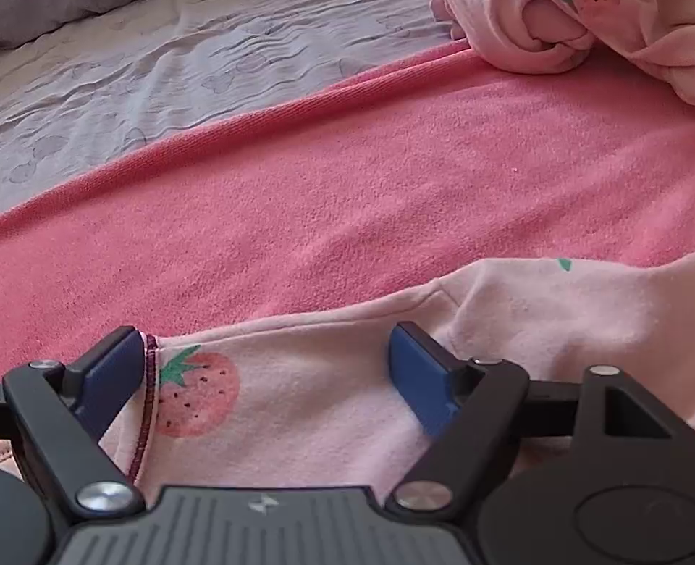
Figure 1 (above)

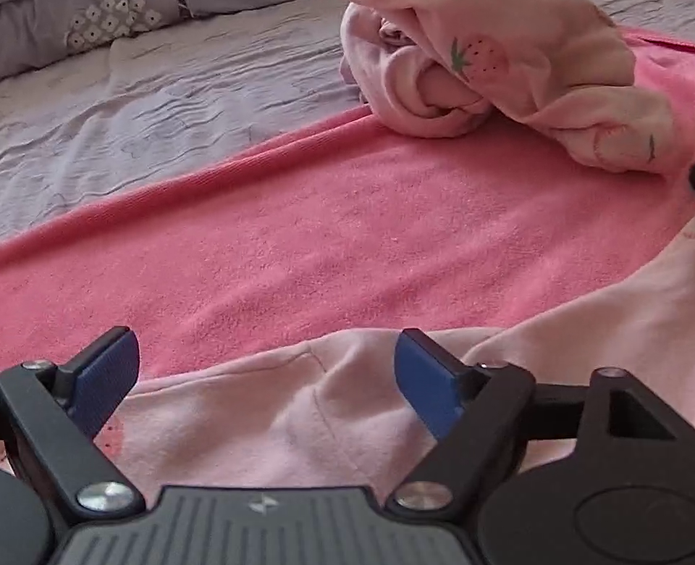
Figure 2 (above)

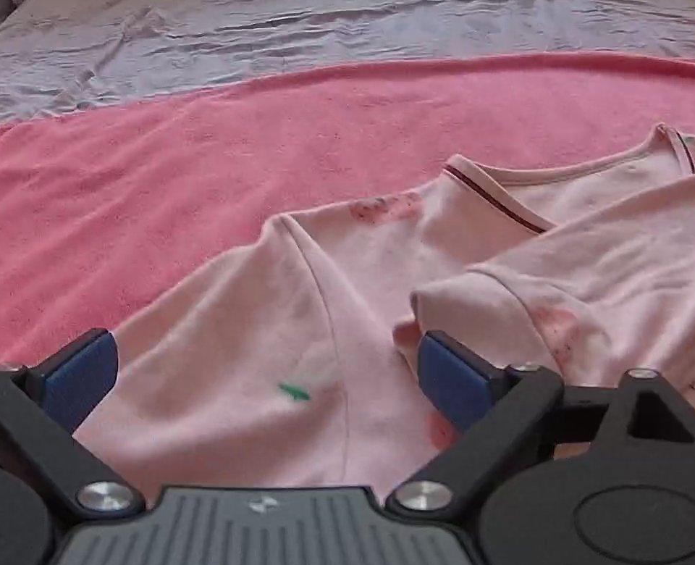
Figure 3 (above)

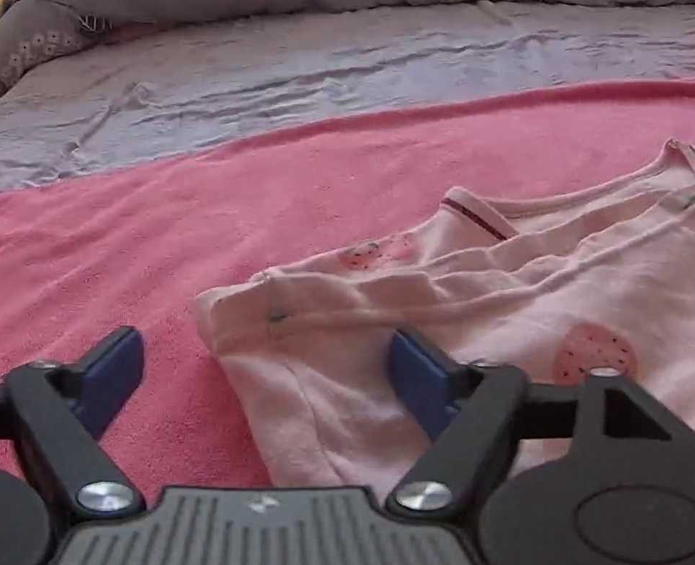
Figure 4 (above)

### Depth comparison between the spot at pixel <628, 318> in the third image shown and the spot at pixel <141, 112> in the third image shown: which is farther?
The spot at pixel <141, 112> in the third image shown.

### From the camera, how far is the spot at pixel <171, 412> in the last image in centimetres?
17.6 centimetres.

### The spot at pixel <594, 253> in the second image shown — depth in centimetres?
22.1 centimetres.

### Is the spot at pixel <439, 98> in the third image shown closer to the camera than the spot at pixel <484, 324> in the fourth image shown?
No.

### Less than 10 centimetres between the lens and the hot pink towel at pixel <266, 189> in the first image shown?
No.

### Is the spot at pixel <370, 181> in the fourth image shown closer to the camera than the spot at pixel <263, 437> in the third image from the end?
No.

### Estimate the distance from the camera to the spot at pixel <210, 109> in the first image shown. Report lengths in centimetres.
32.0 centimetres.

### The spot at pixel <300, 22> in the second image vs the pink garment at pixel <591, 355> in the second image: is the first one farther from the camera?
Yes.

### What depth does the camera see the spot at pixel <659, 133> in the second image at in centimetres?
23.2 centimetres.

